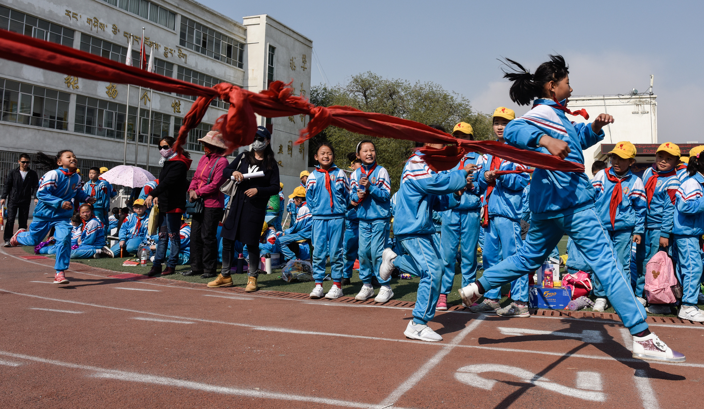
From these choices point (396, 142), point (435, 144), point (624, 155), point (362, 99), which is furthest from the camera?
point (362, 99)

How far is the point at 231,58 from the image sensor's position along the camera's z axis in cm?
4047

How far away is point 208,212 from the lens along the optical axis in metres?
8.54

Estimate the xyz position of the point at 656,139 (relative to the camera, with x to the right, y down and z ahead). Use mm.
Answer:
(31397, -6708, 51531)

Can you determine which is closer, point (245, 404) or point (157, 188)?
point (245, 404)

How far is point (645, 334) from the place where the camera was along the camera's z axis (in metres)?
3.68

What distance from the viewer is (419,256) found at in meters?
4.90

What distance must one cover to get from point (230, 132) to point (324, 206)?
510 cm

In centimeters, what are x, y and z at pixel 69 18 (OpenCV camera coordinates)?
(-1568, -1037, 2775)

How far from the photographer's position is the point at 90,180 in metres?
13.5

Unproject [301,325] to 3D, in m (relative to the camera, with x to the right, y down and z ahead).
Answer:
(-0.55, 1.30, 5.37)

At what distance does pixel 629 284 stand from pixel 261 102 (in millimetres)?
3182

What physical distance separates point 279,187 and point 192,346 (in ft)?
12.3

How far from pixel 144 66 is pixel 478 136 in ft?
91.6

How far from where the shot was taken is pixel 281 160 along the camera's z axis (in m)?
44.2

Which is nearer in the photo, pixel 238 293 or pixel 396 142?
pixel 238 293

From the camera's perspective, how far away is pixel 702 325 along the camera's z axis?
562cm

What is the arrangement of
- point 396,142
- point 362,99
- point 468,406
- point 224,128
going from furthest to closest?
point 362,99 → point 396,142 → point 468,406 → point 224,128

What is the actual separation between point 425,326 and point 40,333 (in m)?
3.72

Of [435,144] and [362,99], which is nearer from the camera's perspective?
[435,144]

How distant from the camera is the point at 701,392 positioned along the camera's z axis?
3.37 m

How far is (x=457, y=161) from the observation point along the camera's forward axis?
3.64m

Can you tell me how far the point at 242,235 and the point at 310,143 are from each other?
1804 inches
